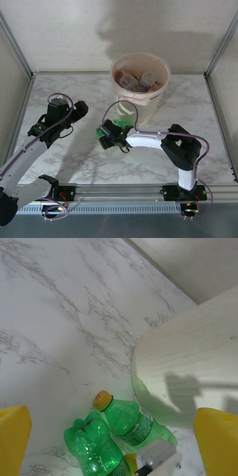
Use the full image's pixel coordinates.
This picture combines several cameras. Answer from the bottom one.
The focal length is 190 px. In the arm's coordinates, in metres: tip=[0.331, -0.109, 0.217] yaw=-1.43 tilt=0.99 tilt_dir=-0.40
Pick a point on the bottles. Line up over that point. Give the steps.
Bottles: pixel (102, 448)
Going straight down, the gripper lands at: (17, 412)
Error right in the image ≈ 0.103 m
Error up in the image ≈ -0.046 m
Image right, in the arm's axes = (cos(yaw), sin(yaw)) = (cos(-1.43), sin(-1.43)) = (0.140, -0.990)
Image up, in the arm's axes = (-sin(yaw), cos(yaw)) = (0.990, 0.140)
Move = error right × image right + error up × image up = 0.103 × (0.140, -0.990) + (-0.046) × (0.990, 0.140) = (-0.031, -0.108) m
Goal = tip + move = (0.331, -0.109) + (-0.031, -0.108) = (0.300, -0.217) m
Distance to move = √((-0.031)² + (-0.108)²) = 0.112 m
Lined up before moving (within 0.02 m)? 0.112 ≥ 0.02, so no
